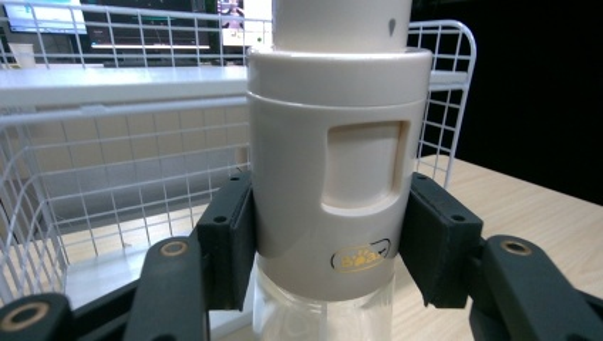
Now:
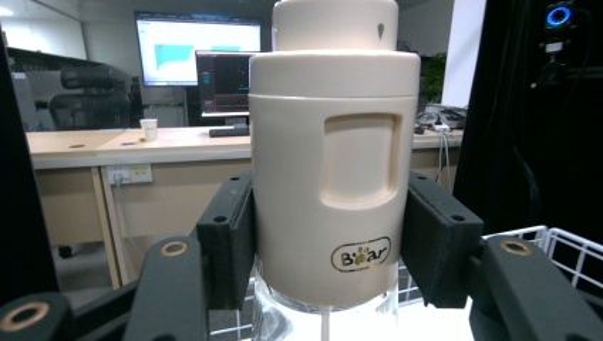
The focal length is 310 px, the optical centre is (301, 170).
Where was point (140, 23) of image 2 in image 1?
out of view
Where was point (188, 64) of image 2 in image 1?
[71, 8]
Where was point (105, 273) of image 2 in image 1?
out of view
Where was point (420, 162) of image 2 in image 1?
hidden
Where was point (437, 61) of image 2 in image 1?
hidden
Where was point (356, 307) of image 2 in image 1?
moved
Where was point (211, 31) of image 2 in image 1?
out of view
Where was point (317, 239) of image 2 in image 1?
moved
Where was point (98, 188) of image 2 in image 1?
out of view
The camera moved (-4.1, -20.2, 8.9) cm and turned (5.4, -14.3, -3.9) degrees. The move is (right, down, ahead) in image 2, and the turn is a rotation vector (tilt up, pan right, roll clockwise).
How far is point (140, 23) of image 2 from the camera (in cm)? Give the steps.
Match in image 1: out of view, so can't triangulate
Estimated depth ≈ 346.0 cm
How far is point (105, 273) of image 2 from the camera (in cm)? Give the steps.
Match in image 1: out of view, so can't triangulate
Estimated depth ≈ 166.9 cm
